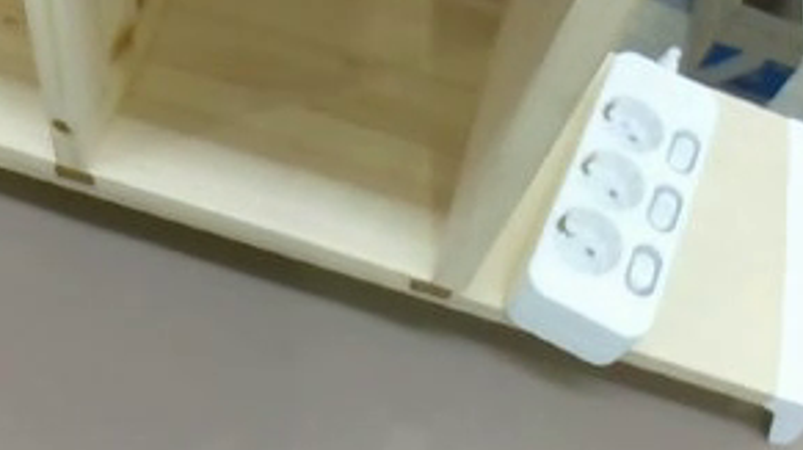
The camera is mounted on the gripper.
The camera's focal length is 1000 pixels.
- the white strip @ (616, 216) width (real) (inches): 3
